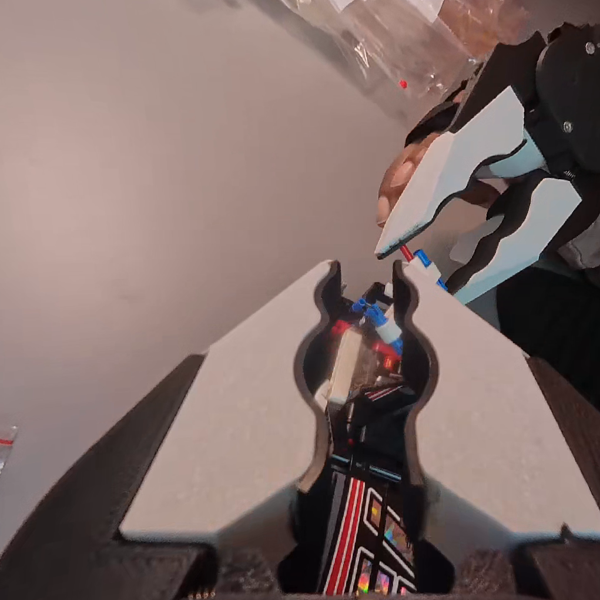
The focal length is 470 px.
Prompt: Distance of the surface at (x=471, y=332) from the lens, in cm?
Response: 9.8 centimeters

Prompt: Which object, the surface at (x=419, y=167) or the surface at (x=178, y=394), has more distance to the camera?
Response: the surface at (x=419, y=167)

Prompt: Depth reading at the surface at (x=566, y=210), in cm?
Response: 22.6 centimeters

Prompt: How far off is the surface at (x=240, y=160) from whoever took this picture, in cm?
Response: 32.8 centimeters

